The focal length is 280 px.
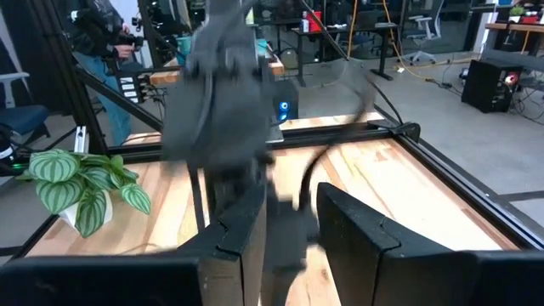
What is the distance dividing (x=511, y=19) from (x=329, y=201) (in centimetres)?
413.1

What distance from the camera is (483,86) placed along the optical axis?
2984 millimetres

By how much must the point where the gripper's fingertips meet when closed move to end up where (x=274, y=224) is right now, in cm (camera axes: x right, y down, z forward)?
(-0.7, 2.9, 7.0)

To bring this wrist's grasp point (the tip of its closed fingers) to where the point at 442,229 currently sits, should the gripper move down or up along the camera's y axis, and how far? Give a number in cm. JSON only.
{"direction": "down", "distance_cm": 10.1}

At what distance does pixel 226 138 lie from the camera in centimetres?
16.9

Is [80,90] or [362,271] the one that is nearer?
[362,271]

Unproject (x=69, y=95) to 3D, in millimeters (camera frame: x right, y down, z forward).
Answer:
(-420, -118, 575)

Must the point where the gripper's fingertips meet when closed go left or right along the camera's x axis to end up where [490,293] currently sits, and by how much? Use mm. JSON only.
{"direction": "right", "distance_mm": 17}

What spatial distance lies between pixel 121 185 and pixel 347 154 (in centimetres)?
46.5

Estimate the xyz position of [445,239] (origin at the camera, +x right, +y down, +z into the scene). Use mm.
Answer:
(258, 129, 404)

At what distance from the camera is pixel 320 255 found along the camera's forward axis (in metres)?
0.39

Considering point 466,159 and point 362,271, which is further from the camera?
point 466,159

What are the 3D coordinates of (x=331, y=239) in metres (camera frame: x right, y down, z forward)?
(0.020, 0.028, 0.090)

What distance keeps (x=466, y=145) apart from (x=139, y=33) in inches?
107.21

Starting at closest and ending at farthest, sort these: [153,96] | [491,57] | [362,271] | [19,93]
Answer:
[362,271] < [153,96] < [19,93] < [491,57]

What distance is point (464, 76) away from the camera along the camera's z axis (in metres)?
3.82

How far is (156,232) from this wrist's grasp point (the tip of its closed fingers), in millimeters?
410

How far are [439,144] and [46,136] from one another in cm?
397.0

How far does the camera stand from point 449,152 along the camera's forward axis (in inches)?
91.05

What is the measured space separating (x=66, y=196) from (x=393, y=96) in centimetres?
388.8

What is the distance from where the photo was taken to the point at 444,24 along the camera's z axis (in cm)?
492.9

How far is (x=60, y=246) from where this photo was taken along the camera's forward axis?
434mm

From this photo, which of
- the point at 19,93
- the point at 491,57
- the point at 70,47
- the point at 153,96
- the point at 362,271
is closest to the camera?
the point at 362,271

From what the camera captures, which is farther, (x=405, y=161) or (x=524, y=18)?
(x=524, y=18)

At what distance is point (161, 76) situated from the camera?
1.60 metres

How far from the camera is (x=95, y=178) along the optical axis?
0.43 meters

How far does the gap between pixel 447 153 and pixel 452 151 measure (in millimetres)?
66
